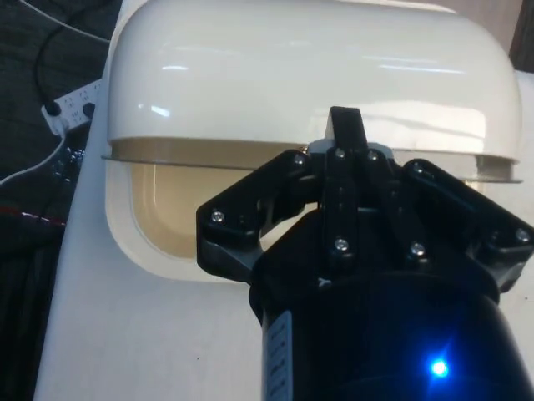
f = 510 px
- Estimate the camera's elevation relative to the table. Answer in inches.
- The camera is 24.2 in above the table.
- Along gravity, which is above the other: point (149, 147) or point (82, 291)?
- The one that's higher is point (149, 147).
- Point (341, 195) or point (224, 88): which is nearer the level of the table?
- The one that's lower is point (224, 88).
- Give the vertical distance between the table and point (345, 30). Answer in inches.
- Relative to the table, the height of point (345, 30) is 9.6 in.
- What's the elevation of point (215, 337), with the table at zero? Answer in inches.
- Measured up from the table, point (215, 337) is at 0.0 in.
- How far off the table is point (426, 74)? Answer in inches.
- Measured up from the table, point (426, 74) is at 9.9 in.
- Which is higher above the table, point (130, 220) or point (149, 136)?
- The one that's higher is point (149, 136).
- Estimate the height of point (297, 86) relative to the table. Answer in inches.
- Measured up from the table, point (297, 86) is at 10.1 in.
